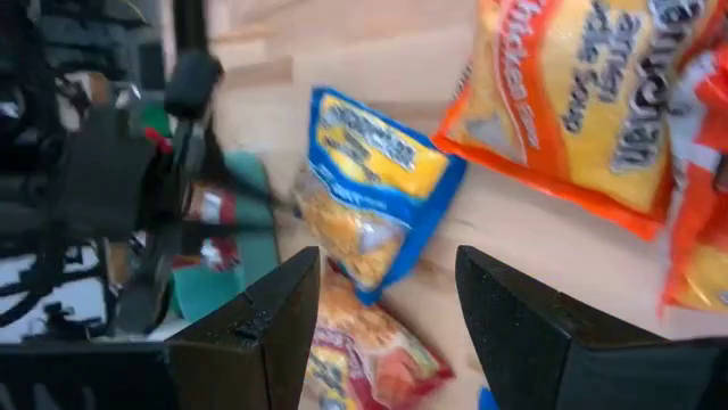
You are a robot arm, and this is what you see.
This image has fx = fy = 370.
Operator: How far would the fingers have to move in a straight line to touch the blue-and-yellow noodle packet in cm? A rough figure will do. Leave out the unit.
Robot: 15
